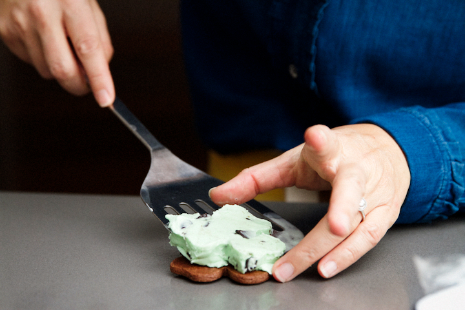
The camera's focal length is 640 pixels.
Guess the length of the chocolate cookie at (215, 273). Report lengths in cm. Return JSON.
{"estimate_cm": 6.1}
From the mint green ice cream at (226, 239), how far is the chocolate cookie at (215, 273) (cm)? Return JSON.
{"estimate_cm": 2.2}
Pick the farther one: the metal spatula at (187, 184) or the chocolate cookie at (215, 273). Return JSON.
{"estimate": "metal spatula"}
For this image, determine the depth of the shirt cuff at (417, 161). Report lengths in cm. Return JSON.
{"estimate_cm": 46.4}
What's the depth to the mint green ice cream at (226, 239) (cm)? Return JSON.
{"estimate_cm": 40.0}
